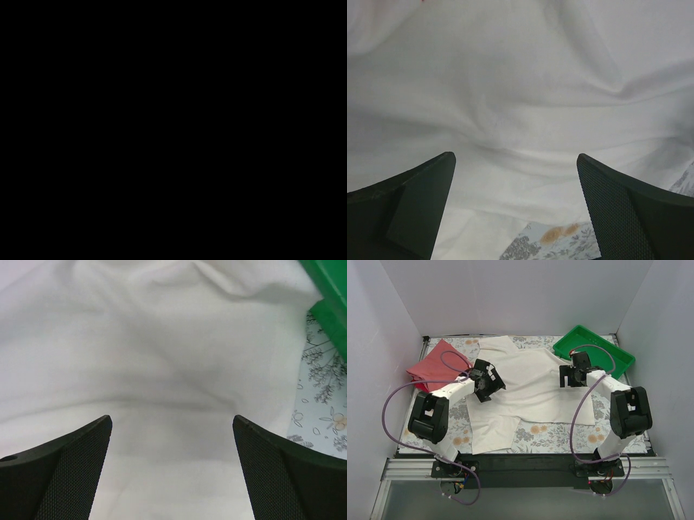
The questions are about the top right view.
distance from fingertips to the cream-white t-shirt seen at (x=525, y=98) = 57 millimetres
